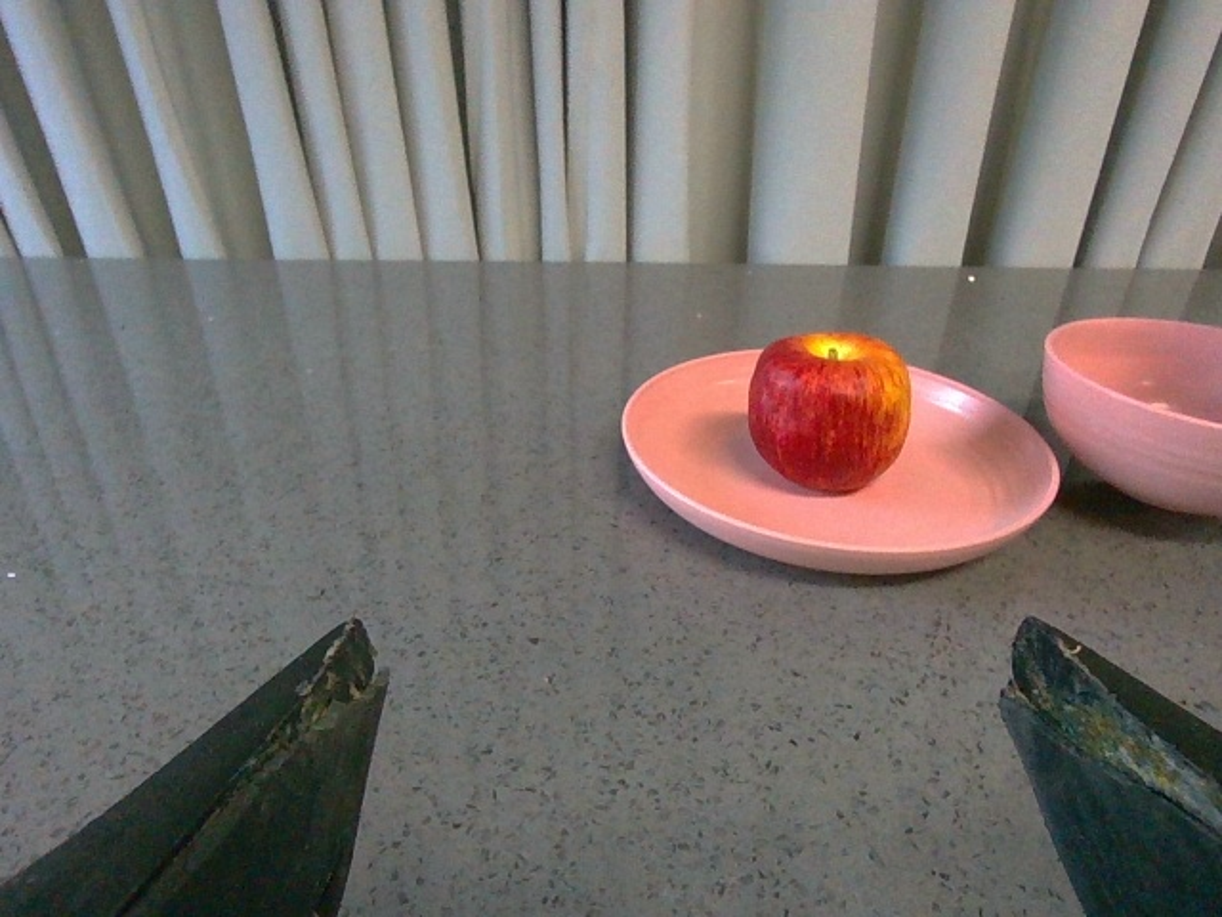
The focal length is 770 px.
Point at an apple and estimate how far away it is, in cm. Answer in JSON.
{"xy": [829, 396], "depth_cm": 31.1}
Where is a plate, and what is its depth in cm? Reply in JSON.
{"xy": [974, 478], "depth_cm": 35.3}
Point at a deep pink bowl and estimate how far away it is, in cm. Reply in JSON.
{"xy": [1096, 400], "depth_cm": 30.7}
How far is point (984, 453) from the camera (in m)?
0.364
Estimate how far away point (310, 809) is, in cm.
8.1
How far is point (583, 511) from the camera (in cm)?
34.4
